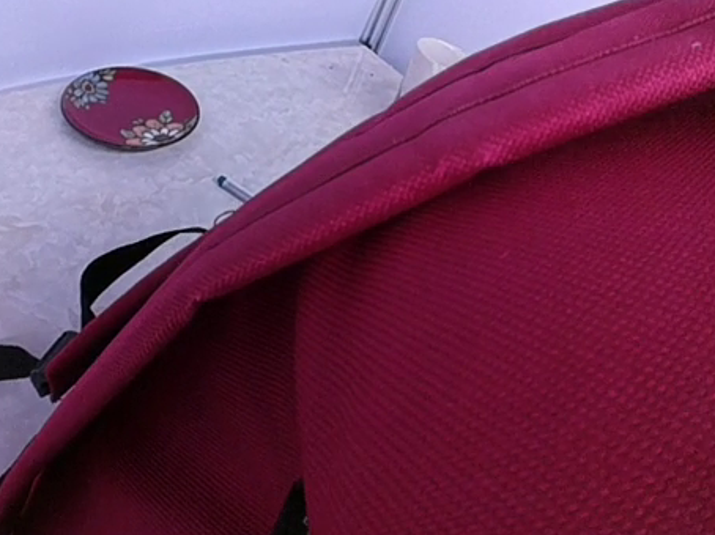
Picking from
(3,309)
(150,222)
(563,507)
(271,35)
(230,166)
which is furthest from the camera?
(271,35)

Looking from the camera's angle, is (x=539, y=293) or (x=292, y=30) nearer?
(x=539, y=293)

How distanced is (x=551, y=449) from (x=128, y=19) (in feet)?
2.34

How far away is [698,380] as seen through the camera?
6.2 cm

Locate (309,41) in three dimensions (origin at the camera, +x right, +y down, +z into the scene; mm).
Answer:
(-79, -378, 878)

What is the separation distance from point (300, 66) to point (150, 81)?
0.25 meters

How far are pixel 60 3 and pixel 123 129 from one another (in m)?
0.18

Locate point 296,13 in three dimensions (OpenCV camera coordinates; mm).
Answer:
(-93, -398, 807)

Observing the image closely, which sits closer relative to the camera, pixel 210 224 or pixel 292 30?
pixel 210 224

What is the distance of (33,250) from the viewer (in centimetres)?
42.4

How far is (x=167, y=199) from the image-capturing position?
0.52 m

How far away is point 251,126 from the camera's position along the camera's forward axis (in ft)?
2.13

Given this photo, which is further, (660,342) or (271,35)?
(271,35)

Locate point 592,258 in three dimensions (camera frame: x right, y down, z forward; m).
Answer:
(0.034, -0.001, 0.077)

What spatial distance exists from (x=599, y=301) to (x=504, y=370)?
0.055 ft

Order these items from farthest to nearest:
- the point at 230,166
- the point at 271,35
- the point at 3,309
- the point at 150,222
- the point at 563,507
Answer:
the point at 271,35 → the point at 230,166 → the point at 150,222 → the point at 3,309 → the point at 563,507

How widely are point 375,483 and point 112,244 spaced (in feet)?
1.48

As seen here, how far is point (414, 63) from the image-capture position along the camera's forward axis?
2.142 feet

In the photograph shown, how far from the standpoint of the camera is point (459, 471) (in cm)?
6.6

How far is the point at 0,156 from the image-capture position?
0.47 m

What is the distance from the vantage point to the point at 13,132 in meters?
0.50

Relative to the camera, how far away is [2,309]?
0.38 metres

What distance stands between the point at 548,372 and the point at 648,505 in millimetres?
22
